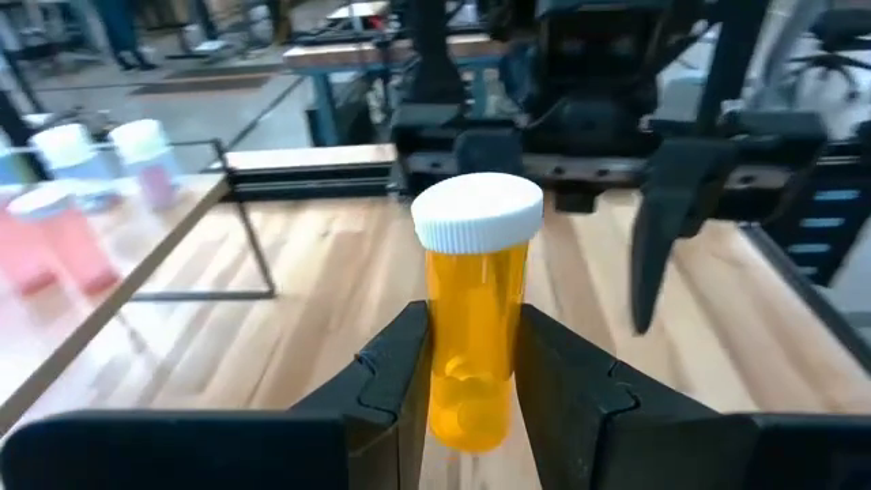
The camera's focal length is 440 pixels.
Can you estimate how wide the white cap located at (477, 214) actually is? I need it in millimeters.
Roughly 26 millimeters
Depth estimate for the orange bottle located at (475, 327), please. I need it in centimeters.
Roughly 9.4 centimeters
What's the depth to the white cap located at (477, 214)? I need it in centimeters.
Roughly 8.4 centimeters
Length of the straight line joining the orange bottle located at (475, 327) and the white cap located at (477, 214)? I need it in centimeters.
Roughly 2.5 centimeters
